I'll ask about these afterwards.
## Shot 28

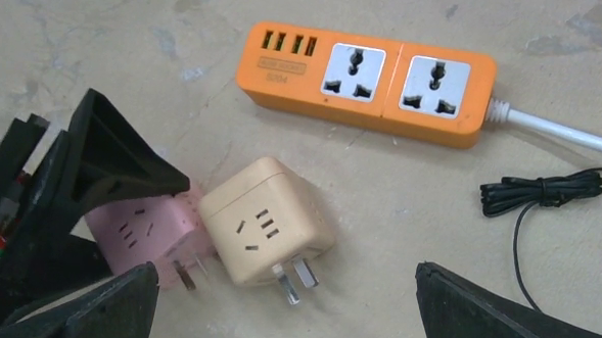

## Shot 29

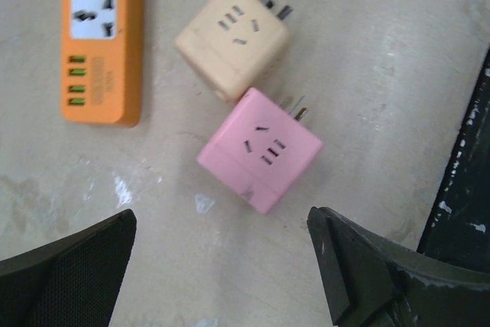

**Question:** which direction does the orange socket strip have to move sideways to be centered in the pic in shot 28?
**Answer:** left

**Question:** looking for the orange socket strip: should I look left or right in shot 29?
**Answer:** left

